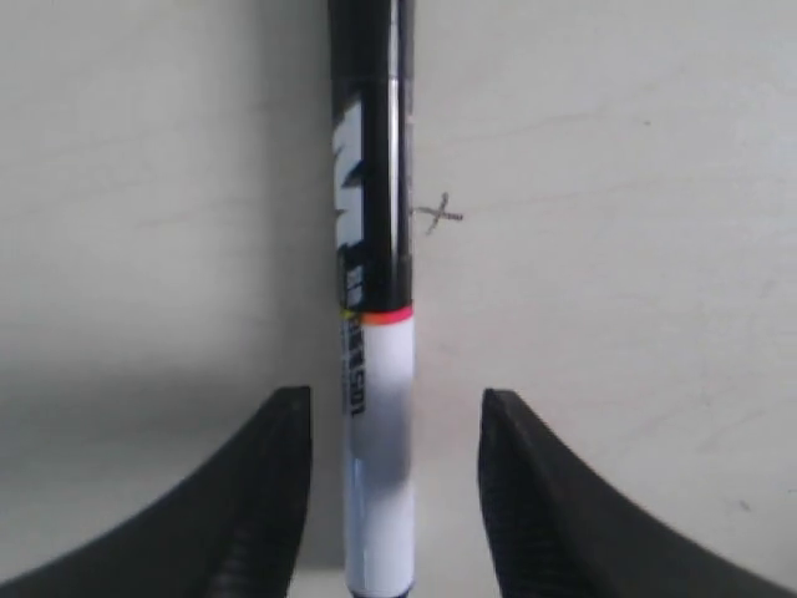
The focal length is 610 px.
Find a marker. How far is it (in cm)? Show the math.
Position in the image: (369, 30)
Edges: (340, 299), (411, 298)
Size in pixels = √((411 - 340)² + (299 - 298)²) = 71 px
True size ≈ 1.3 cm
Depth = focal length × true size / size in pixels = 610 × 1.3 / 71 = 11.2 cm
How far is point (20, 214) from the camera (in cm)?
12.1
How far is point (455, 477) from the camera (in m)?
0.14
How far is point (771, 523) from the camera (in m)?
0.15
